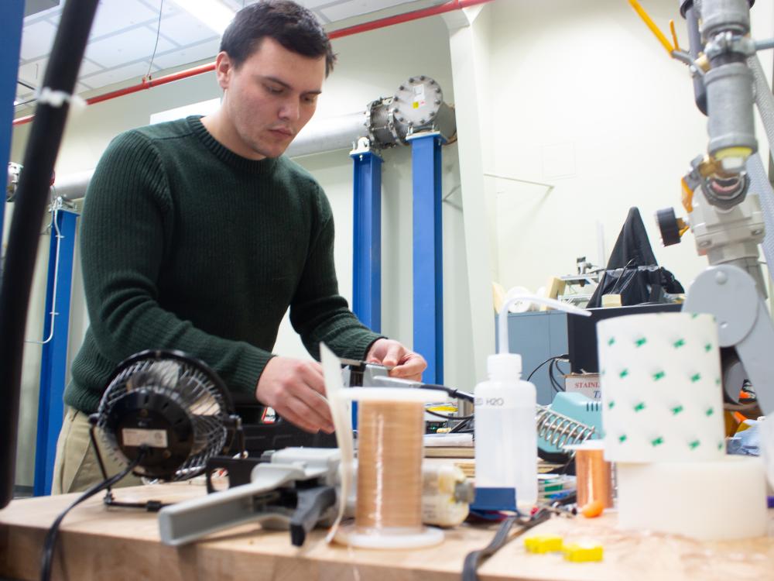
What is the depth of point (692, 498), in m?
0.468
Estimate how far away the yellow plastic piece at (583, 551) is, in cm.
40.3
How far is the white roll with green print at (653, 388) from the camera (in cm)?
49.1
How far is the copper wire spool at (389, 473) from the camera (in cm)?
46.5
